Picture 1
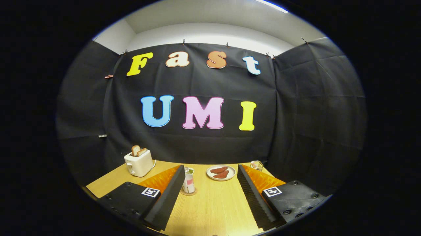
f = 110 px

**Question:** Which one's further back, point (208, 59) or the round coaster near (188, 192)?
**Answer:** point (208, 59)

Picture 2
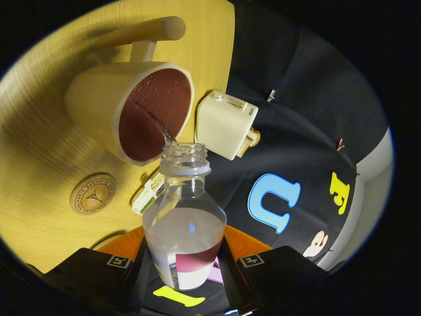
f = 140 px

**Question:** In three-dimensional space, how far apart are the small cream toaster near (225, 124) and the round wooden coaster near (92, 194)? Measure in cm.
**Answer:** 35.4 centimetres

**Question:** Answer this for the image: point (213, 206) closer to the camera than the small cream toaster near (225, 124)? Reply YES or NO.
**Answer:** YES

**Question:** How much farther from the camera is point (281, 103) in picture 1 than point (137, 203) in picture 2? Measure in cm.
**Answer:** 66.1 centimetres

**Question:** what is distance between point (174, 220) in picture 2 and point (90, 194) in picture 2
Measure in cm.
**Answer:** 16.3 centimetres

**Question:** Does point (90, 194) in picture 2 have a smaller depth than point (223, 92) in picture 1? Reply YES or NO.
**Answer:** YES

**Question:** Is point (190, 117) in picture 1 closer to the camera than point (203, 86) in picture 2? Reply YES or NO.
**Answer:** NO

